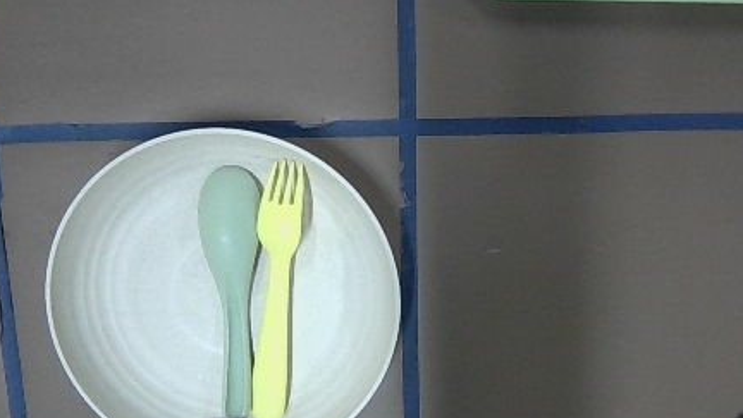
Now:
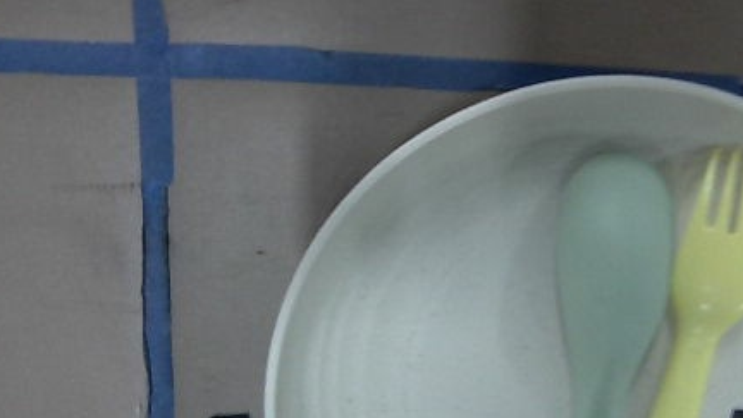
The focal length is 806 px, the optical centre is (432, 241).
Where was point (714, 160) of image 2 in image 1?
[274, 167]
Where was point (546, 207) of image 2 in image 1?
[200, 197]
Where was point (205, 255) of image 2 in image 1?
[22, 235]
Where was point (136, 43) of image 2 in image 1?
out of view
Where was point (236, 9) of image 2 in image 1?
[25, 106]
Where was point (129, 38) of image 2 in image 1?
out of view
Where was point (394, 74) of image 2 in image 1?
[109, 134]
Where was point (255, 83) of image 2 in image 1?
[38, 143]
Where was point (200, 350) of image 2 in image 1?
[25, 287]
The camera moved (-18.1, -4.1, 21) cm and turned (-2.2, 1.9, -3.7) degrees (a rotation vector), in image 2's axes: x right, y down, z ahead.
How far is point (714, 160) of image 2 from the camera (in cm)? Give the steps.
Same point in image 1: (274, 167)
Lens distortion: small
Without the rotation = (274, 167) rotated by (2.2, -1.9, 3.7) degrees = (251, 124)
Shift in x = 251 − 714 = -463 px
Pixels from centre = 251 − 432 = -181 px
Depth = (focal length × move right − pixels from centre × move ahead) / shift = (806 × (-18.1) − (-181) × 21) / (-463) = (-14588.6 − (-3801)) / (-463) = -10787.6 / (-463) = 23.3 cm
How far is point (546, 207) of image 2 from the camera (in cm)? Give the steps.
Same point in image 1: (200, 197)
Lens distortion: small
Without the rotation = (200, 197) rotated by (2.2, -1.9, 3.7) degrees = (174, 149)
Shift in x = 174 − 546 = -372 px
Pixels from centre = 174 − 432 = -258 px
Depth = (focal length × move right − pixels from centre × move ahead) / shift = (806 × (-18.1) − (-258) × 21) / (-372) = (-14588.6 − (-5418)) / (-372) = -9170.6 / (-372) = 24.7 cm
